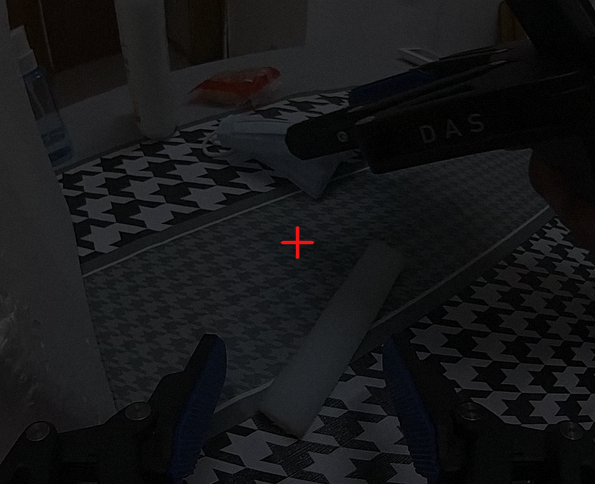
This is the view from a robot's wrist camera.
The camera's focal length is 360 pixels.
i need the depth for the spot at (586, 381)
Close to 5.5 in.
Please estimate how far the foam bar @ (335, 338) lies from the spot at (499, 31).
Looks like 95.5 in.
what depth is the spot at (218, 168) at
9.9 in from the camera.
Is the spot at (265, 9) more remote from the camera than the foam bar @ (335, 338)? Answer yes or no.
Yes
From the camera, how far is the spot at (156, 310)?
Roughly 6.7 in.
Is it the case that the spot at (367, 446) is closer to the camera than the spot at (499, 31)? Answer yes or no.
Yes
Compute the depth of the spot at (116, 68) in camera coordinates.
I'd estimate 103.4 in.
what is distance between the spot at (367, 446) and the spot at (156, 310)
It comes to 4.7 in.
